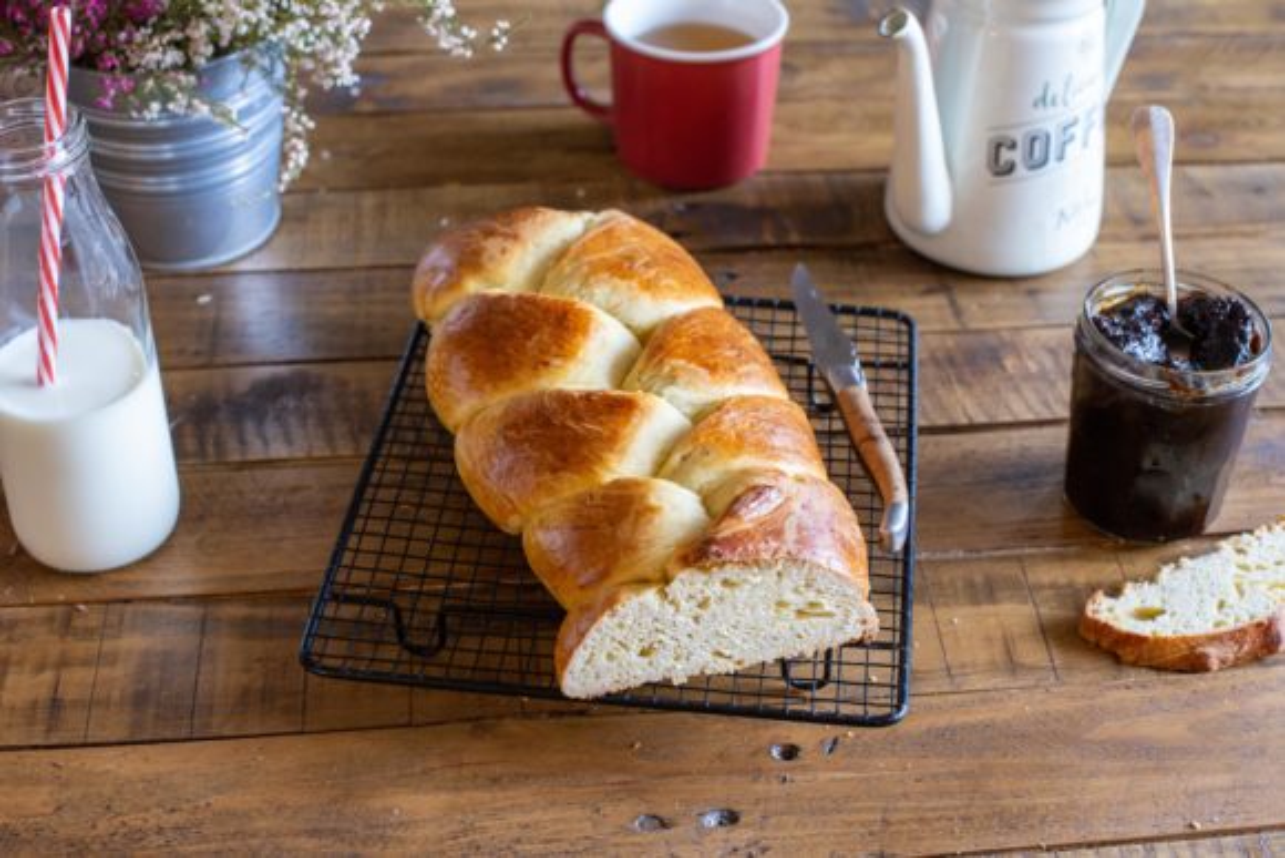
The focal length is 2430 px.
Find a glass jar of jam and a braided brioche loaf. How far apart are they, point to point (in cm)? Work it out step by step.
Glass jar of jam: pixel (1159, 402), depth ≈ 108.4 cm
Braided brioche loaf: pixel (636, 448), depth ≈ 104.7 cm
Difference across the image ≈ 23.4 cm
Depth difference = 108.4 - 104.7 = 3.7 cm
Total distance = √(difference across the image² + depth difference²) = √(23.4² + 3.7²) = 23.7 cm
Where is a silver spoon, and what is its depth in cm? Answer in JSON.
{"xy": [1159, 180], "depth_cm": 113.2}
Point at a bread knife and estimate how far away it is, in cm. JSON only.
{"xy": [856, 406], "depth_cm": 112.2}
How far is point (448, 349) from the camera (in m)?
1.12
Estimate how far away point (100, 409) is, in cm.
107.3
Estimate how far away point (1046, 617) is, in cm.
110.1
